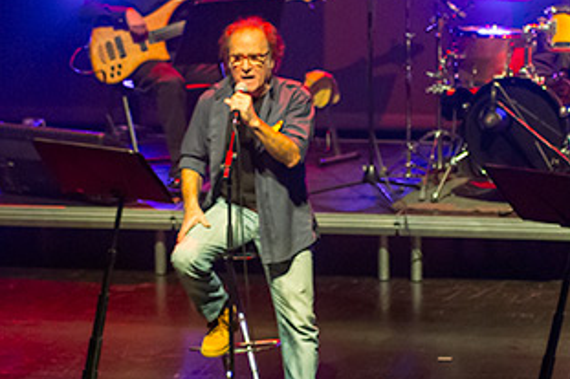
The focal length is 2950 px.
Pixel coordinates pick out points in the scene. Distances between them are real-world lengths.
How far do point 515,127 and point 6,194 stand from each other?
10.0 ft

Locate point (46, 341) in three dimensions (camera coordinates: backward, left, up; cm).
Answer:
(-1406, 113, -72)

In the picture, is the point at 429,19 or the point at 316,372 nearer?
the point at 316,372

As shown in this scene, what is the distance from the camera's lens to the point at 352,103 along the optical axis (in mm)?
24707

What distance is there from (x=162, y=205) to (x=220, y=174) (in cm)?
544

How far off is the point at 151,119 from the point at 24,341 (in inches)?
341

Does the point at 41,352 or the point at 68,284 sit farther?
the point at 68,284

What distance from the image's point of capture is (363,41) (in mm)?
24379

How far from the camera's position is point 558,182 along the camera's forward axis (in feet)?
31.9

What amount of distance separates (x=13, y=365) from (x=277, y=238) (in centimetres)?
260

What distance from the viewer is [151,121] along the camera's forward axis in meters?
22.6

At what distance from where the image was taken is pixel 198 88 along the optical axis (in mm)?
18603

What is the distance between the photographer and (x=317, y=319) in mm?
14922

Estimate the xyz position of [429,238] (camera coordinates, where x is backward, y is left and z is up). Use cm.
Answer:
(-1766, -86, -30)

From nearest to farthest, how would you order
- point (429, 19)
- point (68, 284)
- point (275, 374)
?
point (275, 374) → point (68, 284) → point (429, 19)

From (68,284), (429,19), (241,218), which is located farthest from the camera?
(429,19)

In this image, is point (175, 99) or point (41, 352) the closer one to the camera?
point (41, 352)

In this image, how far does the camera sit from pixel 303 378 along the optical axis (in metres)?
11.1

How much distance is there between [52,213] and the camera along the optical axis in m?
16.9

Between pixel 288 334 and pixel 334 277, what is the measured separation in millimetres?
5497

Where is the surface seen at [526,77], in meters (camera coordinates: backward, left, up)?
(-17.36, -1.42, 0.66)

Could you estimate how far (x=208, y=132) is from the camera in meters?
11.5

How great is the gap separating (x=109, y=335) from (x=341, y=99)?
10.7 metres
